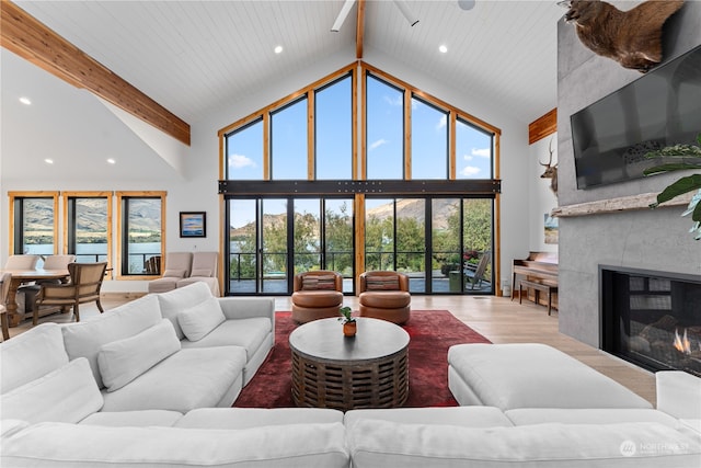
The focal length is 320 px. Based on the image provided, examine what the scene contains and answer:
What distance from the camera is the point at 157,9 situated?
12.7 feet

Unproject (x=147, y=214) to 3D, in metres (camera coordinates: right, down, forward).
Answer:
(-4.36, -0.42, 6.90)

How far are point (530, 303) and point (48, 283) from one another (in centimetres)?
828

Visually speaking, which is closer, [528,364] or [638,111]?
[528,364]

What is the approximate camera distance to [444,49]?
18.9ft

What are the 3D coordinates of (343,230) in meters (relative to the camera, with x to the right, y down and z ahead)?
(-0.15, -0.07, 6.92)

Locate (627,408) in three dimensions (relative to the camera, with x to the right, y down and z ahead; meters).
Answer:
(1.44, 0.90, 1.67)

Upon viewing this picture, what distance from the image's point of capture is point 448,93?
683 centimetres

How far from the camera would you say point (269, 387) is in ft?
8.97

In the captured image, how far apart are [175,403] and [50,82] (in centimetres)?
488

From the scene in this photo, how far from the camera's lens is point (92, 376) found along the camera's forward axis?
5.57ft

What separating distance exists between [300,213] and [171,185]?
2.77m

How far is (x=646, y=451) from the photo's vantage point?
0.83 m

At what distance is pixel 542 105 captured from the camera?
19.7ft

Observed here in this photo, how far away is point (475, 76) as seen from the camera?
241 inches

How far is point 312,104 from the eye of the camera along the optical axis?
22.7ft

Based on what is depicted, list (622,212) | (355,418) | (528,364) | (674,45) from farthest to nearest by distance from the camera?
(622,212), (674,45), (528,364), (355,418)

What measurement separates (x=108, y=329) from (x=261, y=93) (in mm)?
5962

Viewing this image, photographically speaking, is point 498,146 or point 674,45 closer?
point 674,45

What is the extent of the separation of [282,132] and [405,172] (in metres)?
2.80

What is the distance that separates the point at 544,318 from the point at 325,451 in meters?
5.19

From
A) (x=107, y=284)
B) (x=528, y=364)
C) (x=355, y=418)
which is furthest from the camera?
(x=107, y=284)

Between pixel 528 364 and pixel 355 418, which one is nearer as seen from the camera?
pixel 355 418
